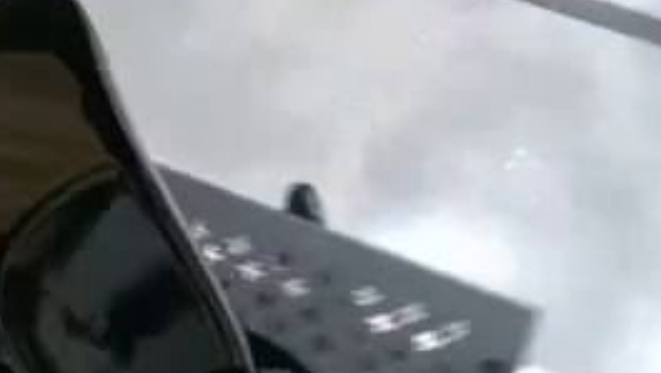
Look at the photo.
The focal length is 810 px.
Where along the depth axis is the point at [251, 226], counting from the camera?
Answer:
About 29.1 cm from the camera.
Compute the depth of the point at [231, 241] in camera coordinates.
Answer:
Roughly 28.7 cm.
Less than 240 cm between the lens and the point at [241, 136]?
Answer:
yep
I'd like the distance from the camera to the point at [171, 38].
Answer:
Depth: 164.2 cm.
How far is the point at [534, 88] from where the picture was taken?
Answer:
Roughly 168.6 cm from the viewpoint.
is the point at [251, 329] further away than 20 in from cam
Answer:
nope
